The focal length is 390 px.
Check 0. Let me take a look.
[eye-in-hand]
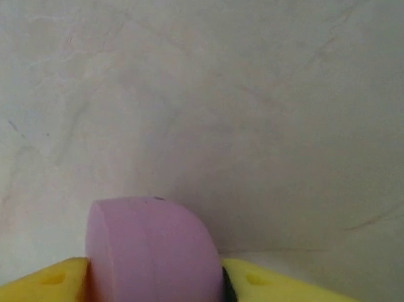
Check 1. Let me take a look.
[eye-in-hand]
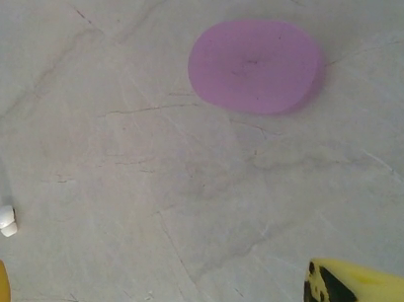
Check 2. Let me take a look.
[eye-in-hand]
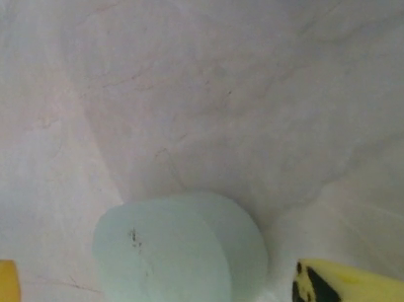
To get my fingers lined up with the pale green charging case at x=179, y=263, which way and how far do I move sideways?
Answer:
right by 0.006 meters
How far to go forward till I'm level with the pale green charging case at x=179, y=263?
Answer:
0.009 meters
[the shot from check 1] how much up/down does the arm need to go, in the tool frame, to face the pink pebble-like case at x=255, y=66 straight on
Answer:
up by 0.024 meters
